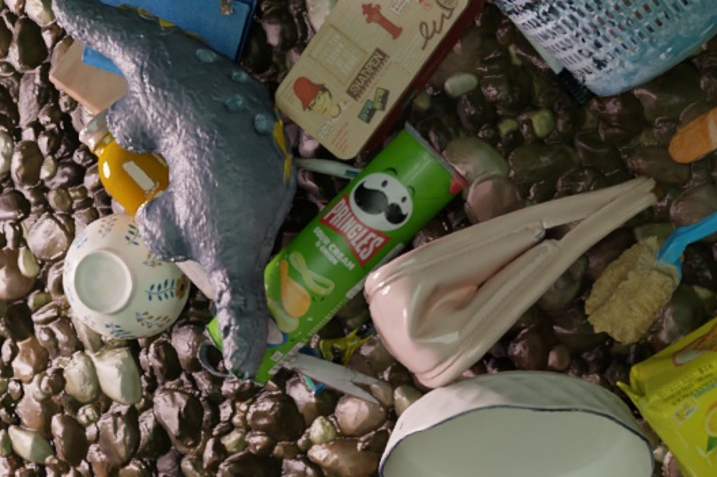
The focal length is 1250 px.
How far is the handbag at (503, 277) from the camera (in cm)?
92.3
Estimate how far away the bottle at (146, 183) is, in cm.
104.5
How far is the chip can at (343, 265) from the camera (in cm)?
100.1
